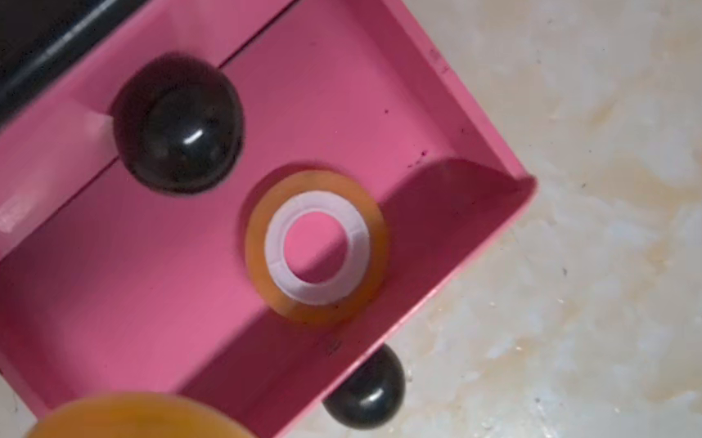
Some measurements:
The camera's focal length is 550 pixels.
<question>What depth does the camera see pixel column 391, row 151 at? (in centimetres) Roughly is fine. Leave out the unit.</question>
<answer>22</answer>
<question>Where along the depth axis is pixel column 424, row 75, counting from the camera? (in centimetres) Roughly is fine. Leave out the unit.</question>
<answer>20</answer>
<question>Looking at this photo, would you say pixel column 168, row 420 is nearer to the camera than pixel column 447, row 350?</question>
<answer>yes</answer>
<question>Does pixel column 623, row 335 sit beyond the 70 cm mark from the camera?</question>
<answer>no</answer>
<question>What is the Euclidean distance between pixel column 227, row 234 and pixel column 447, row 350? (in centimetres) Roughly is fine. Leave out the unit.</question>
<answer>14</answer>
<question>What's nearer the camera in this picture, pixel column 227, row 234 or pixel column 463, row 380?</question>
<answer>pixel column 227, row 234</answer>
